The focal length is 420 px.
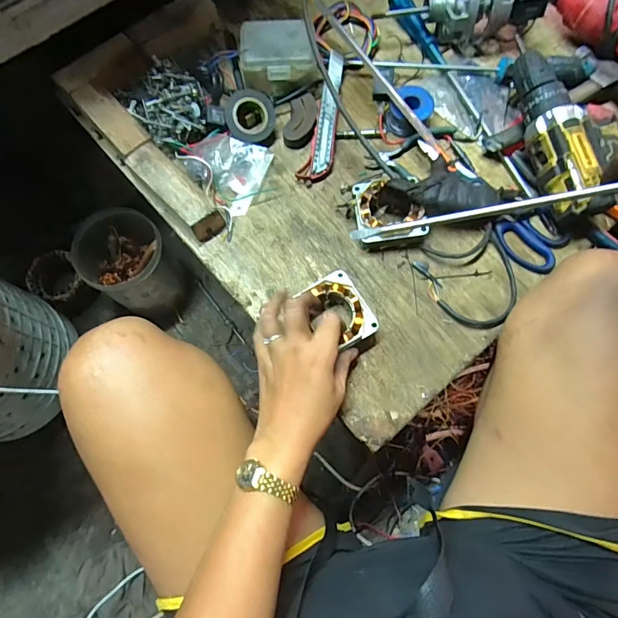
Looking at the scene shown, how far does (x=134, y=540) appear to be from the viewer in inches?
14.34

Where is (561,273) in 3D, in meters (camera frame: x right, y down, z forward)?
(0.250, -0.035, 0.419)

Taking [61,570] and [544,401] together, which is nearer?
[544,401]

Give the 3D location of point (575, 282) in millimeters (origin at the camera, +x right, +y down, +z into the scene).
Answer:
(250, -25, 398)

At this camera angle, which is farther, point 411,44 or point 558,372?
point 411,44

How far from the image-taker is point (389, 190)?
0.458 meters

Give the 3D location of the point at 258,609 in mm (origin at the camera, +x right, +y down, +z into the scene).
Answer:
(-37, 217, 307)

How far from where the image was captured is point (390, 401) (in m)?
0.435

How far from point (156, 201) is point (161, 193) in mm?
32

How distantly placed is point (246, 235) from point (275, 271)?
5.7 cm

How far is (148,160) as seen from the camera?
0.483 meters

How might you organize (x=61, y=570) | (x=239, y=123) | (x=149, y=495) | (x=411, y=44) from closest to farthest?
(x=149, y=495)
(x=239, y=123)
(x=411, y=44)
(x=61, y=570)

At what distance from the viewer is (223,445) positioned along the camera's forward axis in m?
0.379

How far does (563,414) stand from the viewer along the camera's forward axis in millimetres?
383

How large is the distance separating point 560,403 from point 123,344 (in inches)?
15.40

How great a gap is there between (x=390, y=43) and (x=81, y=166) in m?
0.598

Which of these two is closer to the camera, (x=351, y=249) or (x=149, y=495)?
(x=149, y=495)

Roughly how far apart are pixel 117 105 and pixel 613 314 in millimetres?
575

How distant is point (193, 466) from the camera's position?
361 millimetres

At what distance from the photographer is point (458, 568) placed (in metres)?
0.330

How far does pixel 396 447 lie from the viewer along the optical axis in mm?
698

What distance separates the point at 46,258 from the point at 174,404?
579mm

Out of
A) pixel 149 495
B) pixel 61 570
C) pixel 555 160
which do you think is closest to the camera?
pixel 149 495
